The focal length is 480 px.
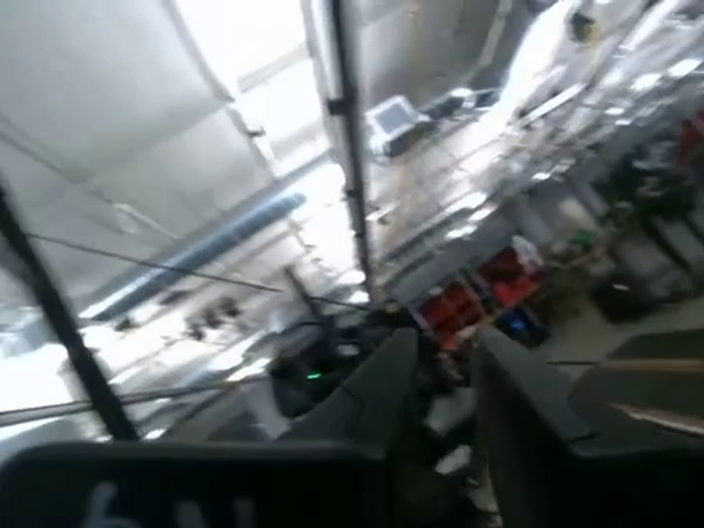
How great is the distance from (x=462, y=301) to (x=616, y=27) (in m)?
3.061

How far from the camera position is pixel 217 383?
5042 millimetres

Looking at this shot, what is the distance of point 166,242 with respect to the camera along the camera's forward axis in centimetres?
405.3

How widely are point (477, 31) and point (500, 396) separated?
14.107ft

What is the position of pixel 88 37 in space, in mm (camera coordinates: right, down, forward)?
(-1207, -1047, 2324)

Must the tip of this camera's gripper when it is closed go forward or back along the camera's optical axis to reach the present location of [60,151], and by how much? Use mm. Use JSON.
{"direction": "forward", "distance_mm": 2678}

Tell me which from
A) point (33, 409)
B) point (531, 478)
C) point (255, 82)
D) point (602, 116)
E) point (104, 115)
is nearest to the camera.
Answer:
point (531, 478)

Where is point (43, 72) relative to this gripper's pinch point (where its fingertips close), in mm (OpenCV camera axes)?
(-1445, -908, 2247)

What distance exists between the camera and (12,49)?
220.2 cm

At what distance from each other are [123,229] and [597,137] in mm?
4566

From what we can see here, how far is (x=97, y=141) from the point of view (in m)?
2.858

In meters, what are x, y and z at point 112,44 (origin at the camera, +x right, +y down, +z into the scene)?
(-1.147, -1.057, 2.414)

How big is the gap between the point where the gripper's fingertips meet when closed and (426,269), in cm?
511.0

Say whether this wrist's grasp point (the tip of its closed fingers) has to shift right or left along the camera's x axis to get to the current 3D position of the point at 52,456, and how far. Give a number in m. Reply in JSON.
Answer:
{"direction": "left", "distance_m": 0.044}

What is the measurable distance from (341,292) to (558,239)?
7.924 feet

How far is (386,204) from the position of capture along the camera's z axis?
505.1cm

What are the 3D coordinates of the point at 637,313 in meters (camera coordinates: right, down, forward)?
(2.793, 0.482, 4.371)

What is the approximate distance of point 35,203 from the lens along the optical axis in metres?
2.982

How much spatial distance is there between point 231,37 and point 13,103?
1.094 m

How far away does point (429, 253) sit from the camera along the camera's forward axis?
17.036ft

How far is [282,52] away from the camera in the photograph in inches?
118.56

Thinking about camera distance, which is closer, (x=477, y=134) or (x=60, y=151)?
(x=60, y=151)

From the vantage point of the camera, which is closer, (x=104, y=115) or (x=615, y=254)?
(x=104, y=115)

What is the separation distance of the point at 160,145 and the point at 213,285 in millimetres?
1873

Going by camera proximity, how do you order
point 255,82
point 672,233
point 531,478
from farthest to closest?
point 672,233 > point 255,82 > point 531,478

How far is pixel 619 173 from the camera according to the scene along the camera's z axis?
181.46 inches

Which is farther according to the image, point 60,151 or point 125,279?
point 125,279
